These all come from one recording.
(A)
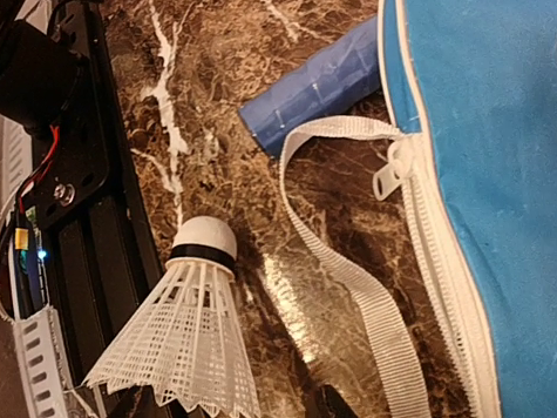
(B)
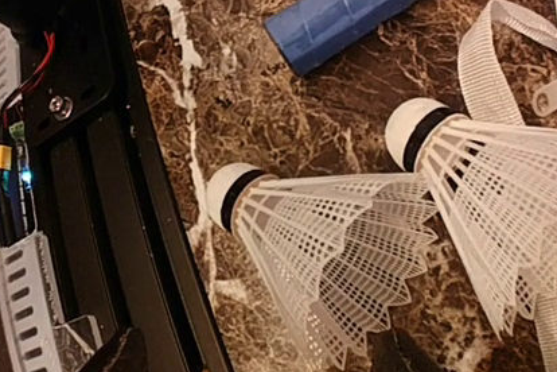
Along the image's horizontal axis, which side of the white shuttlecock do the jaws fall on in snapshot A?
Right.
